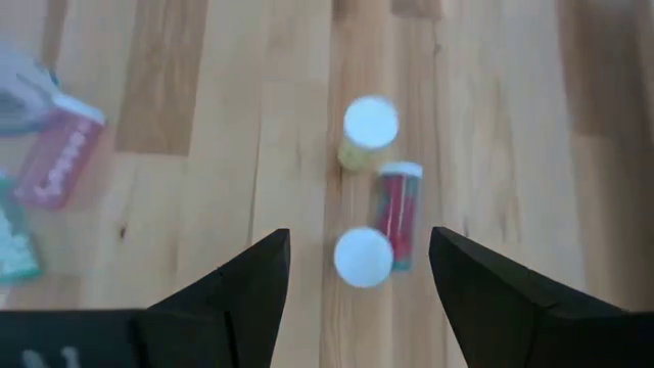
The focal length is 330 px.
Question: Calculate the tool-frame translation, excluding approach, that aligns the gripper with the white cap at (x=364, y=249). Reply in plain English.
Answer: The alignment correction needed for the white cap at (x=364, y=249) in the gripper's own frame is 0.4 centimetres to the right and 2.2 centimetres down.

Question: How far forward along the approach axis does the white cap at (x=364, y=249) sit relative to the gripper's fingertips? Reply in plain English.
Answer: Counting only the direction the gripper points, the white cap at (x=364, y=249) is ahead of the jaw tips by 3.1 centimetres.

